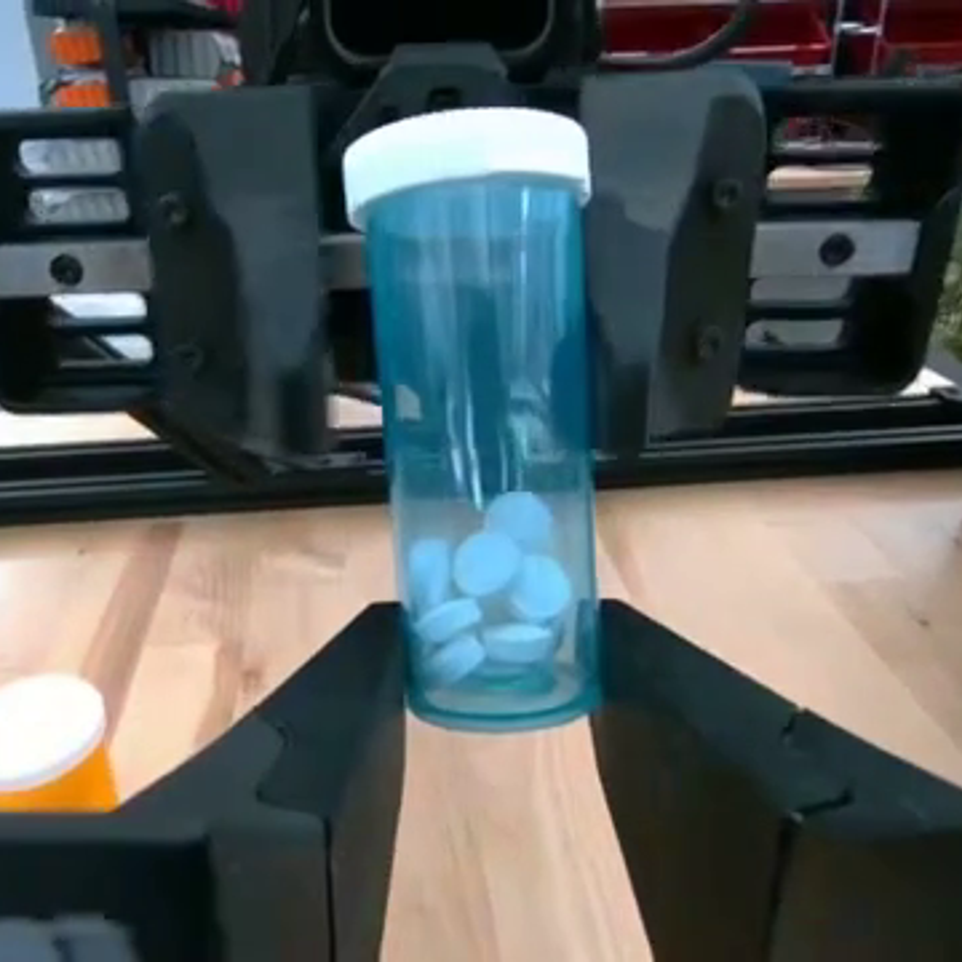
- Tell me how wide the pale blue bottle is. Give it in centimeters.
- Somewhere near 2.2 centimeters.
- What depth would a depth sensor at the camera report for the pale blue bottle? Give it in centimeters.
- Estimated at 9.0 centimeters.
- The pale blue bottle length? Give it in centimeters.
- Estimated 6.4 centimeters.
